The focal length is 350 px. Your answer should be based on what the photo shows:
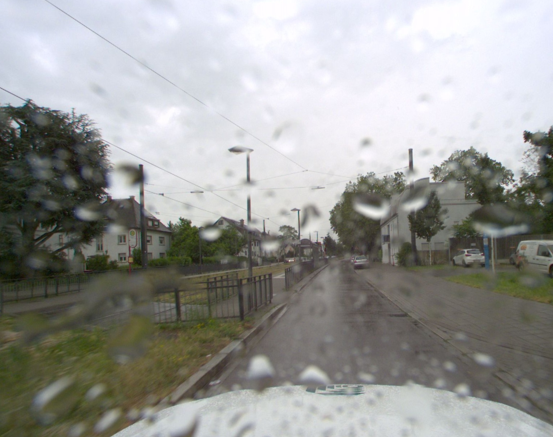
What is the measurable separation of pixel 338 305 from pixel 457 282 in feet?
24.6

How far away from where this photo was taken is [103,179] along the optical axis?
98.5ft

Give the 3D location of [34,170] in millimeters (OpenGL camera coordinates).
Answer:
(-14516, 2734, -24629)

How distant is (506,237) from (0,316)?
33824mm

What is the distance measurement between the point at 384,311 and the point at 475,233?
31.3m

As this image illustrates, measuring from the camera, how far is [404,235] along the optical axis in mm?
36016

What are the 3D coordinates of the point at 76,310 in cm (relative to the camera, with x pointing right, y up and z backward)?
(-665, -316, -1296)

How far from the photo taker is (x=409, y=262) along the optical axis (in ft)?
104

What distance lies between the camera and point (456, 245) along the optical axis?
29.7 m

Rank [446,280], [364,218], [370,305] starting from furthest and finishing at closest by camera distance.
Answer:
[364,218] → [446,280] → [370,305]

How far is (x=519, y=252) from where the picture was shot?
17181mm

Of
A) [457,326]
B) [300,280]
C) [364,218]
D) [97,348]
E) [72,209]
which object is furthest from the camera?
[364,218]

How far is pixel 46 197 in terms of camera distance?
2508cm

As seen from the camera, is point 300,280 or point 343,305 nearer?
point 343,305

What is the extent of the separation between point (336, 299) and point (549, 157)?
28.1 feet

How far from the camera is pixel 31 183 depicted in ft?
80.8

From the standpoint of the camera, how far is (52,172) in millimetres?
24886

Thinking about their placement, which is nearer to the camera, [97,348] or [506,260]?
[97,348]

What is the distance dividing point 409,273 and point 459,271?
129 inches

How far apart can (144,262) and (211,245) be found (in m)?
27.2

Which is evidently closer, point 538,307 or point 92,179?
point 538,307

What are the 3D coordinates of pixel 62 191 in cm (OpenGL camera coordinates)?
(-1434, 164, -2705)

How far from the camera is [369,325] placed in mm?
7286
